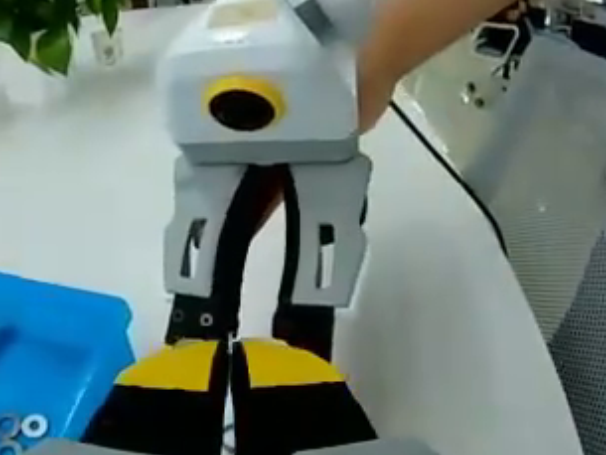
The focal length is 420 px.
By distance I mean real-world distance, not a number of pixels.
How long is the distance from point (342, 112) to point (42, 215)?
320mm

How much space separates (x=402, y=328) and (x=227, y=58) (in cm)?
20.1

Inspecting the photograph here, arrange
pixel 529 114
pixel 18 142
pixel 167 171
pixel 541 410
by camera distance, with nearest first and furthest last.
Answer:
pixel 541 410 < pixel 529 114 < pixel 167 171 < pixel 18 142

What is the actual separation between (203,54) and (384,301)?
208 mm

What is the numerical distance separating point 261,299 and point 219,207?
0.12m

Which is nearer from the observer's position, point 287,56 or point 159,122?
point 287,56

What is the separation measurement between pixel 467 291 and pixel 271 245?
0.15 m

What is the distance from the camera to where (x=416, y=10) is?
209 mm

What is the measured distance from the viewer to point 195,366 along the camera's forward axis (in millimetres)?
99

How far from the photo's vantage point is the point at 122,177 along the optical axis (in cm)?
39.8

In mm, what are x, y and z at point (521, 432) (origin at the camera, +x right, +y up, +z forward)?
(125, -118, 192)

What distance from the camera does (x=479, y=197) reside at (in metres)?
0.39

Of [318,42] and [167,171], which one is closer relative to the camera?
[318,42]

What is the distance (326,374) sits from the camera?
0.309 feet

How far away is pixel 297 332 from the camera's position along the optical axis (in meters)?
0.15

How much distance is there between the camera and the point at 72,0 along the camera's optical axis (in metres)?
0.48

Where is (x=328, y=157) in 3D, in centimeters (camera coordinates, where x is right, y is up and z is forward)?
(1.1, 2.7, 16.6)

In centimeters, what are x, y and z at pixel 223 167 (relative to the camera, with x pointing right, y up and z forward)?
(-3.4, 2.6, 17.9)

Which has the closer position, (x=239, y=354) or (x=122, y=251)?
(x=239, y=354)

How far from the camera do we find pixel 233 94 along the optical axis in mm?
128

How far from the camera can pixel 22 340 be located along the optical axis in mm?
222

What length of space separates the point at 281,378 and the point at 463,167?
1.234ft

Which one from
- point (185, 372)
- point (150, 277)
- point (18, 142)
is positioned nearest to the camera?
point (185, 372)
